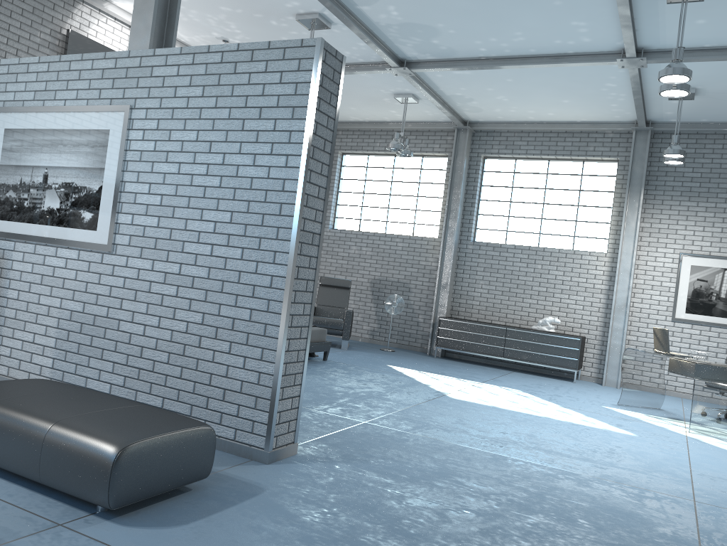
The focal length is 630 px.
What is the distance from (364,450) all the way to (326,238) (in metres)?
8.03

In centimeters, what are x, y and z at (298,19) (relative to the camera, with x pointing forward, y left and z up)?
(709, 73, 285)

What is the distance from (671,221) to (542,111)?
253 centimetres

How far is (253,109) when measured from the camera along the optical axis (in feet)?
12.7

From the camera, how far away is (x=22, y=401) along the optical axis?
3.03 metres

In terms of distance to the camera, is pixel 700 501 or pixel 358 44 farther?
pixel 358 44

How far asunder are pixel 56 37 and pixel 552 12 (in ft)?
17.7

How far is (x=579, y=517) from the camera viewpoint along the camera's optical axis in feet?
11.2

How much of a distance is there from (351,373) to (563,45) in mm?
4456

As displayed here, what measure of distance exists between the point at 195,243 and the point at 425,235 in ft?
25.1

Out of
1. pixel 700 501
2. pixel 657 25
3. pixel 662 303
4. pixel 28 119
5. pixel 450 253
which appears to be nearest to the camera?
pixel 700 501

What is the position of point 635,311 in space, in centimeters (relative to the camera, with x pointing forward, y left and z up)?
(955, -412, -58)

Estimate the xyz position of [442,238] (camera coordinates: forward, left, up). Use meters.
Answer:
(10.66, -1.34, 0.58)

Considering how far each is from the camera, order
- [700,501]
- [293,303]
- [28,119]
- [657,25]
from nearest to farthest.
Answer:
1. [293,303]
2. [700,501]
3. [28,119]
4. [657,25]

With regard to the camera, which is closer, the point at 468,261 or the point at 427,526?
the point at 427,526

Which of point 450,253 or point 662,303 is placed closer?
point 662,303

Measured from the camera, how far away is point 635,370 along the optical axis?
7755mm

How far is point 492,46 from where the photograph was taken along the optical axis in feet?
24.0

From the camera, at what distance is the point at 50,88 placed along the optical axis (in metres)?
4.70

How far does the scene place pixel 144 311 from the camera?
4.15m

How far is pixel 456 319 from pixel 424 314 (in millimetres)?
931

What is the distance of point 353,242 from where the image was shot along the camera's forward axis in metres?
11.7

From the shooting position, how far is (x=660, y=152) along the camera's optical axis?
9.53 metres
